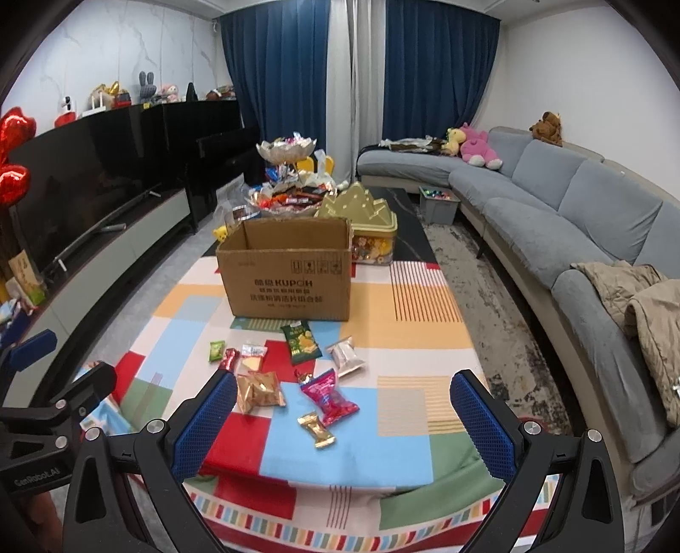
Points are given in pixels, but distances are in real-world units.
### How far apart, point to point, are the spot at pixel (204, 203) and the spot at pixel (168, 246)?
About 631 mm

### When you look at this picture and think about how far things are from the camera, which would you say is nearer, the spot at pixel (321, 495) or the spot at pixel (168, 246)?
The spot at pixel (321, 495)

### Report the depth value at the spot at pixel (307, 402).
About 364 mm

### Is the spot at pixel (277, 354) less than 300 mm out from the lens?
No

### Is the spot at pixel (155, 377) more distant from the camera than 200 mm?
Yes

### How far does the spot at pixel (307, 402) sit from the spot at pixel (155, 377)?
About 295 mm

### Estimate the camera's range to the spot at pixel (204, 203).
About 2056 mm

